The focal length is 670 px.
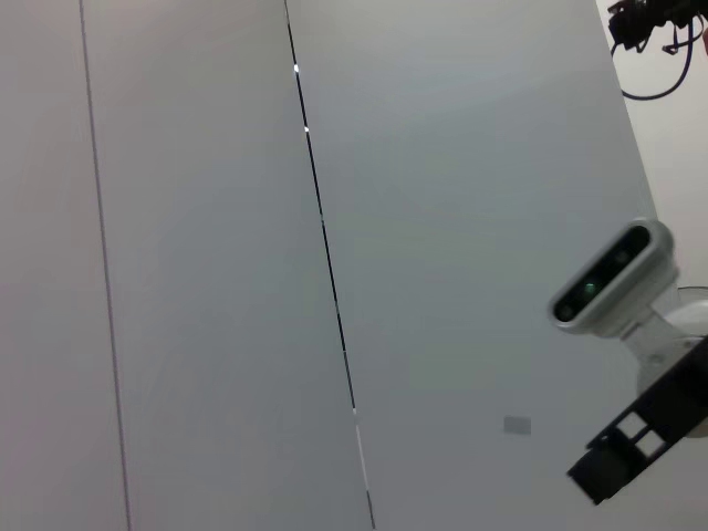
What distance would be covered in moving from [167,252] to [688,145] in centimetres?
203.9

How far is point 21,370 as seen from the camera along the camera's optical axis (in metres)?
0.456

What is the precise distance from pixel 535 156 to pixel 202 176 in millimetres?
393

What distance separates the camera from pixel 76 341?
0.504 m

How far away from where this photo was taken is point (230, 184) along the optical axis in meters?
0.750

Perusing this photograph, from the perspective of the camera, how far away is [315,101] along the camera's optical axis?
3.134ft

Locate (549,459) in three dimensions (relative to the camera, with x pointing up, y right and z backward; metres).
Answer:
(-0.217, 0.230, -0.771)

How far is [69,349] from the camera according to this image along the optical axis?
0.496 metres

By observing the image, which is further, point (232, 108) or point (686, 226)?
point (686, 226)

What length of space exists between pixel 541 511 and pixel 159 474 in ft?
1.459

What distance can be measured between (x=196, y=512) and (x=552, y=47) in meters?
0.653

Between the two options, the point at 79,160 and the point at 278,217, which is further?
the point at 278,217

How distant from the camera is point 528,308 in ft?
2.611

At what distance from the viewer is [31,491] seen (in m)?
0.441

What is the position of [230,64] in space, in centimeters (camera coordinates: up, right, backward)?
(24.6, -14.0, -81.8)

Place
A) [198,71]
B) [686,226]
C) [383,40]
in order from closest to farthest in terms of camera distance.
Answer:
[198,71]
[383,40]
[686,226]

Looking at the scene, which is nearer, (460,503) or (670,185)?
(460,503)

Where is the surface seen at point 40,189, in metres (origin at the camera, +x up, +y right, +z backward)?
(0.059, -0.229, -0.508)

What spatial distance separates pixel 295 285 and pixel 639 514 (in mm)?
458

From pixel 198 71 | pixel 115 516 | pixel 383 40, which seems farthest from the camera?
pixel 383 40

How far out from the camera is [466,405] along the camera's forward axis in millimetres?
815

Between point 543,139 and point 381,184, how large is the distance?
8.35 inches

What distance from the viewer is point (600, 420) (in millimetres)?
752
